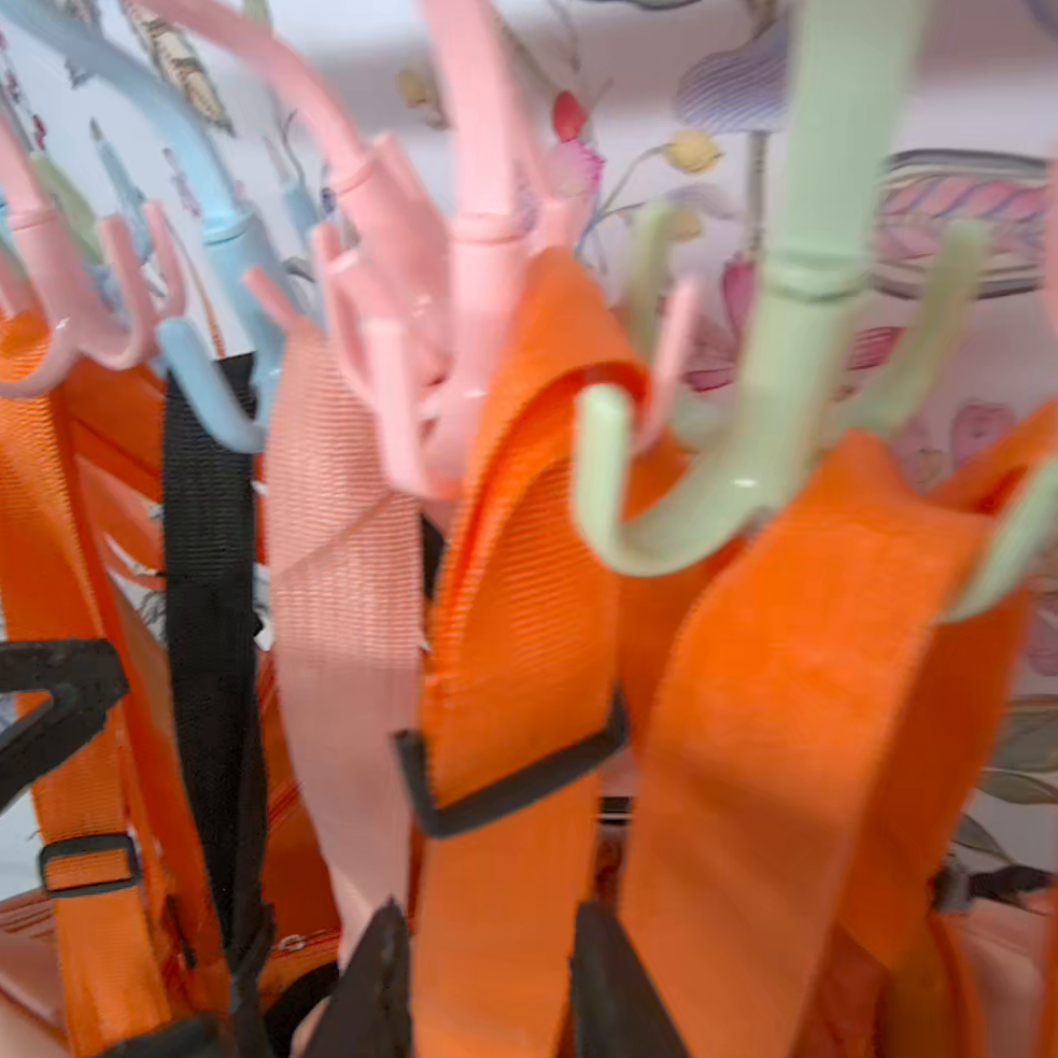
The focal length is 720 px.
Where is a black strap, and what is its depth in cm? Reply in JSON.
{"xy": [206, 476], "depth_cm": 19.8}
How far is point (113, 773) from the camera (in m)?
0.250
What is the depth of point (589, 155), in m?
0.329
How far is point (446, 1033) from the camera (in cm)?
17.3
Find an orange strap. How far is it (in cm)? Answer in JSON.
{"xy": [515, 695], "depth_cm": 12.5}
